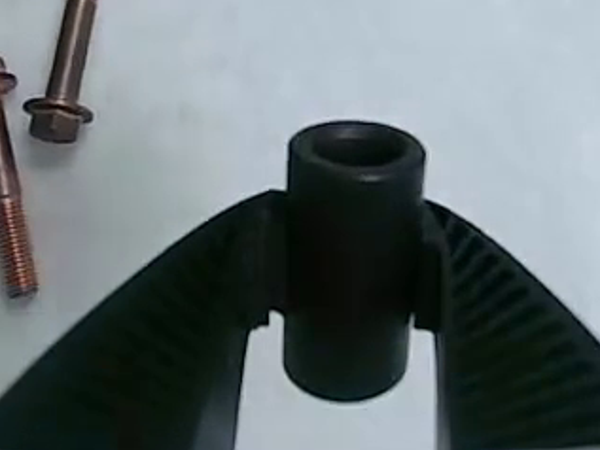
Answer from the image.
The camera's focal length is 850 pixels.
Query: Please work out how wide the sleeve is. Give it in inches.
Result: About 0.8 inches.
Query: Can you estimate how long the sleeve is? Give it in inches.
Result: About 1.7 inches.
